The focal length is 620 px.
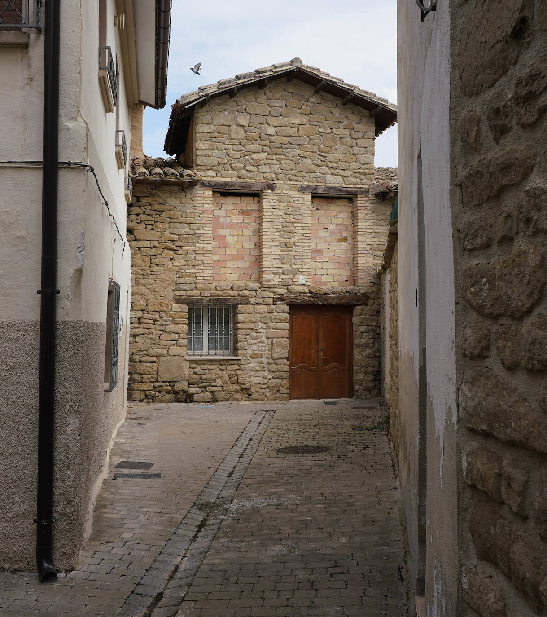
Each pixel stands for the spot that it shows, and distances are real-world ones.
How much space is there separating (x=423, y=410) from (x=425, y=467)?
1.13 ft

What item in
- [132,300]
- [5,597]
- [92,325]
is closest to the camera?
[5,597]

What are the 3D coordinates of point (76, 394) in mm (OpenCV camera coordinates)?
(-1409, 619, 4465)

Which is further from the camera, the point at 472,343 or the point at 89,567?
the point at 89,567

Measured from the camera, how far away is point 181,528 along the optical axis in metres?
5.50

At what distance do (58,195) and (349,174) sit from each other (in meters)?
11.4

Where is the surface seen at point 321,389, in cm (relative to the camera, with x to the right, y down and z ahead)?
(113, 192, 1485)

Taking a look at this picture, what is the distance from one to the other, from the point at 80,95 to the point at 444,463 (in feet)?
12.1

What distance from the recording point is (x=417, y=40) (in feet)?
12.4

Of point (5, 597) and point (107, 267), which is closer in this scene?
point (5, 597)

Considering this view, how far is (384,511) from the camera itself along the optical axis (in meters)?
5.76

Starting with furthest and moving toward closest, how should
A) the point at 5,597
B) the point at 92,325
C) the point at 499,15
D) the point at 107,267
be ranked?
the point at 107,267, the point at 92,325, the point at 5,597, the point at 499,15

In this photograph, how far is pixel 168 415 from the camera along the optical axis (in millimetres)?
12195

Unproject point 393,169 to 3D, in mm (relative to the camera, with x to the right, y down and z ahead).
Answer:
(3093, -3572, 16016)

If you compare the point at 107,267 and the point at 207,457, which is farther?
the point at 207,457

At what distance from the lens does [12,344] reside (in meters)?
4.42

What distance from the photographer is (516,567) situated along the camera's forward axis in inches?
62.2

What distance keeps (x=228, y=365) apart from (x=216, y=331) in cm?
87

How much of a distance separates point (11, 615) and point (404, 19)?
17.4ft

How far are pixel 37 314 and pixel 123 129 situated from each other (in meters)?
5.89

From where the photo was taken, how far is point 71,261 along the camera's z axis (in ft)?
14.7

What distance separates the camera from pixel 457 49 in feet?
6.71

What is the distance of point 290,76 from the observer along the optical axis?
1478 centimetres
